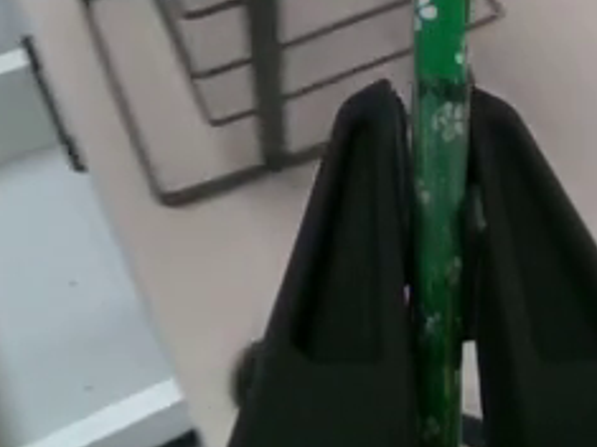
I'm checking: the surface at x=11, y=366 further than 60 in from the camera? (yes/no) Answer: No.
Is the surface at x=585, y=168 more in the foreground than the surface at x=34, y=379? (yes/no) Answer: Yes.
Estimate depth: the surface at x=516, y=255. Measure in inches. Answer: 3.8
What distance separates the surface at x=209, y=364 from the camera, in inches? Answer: 11.9
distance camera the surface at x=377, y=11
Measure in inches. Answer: 13.9
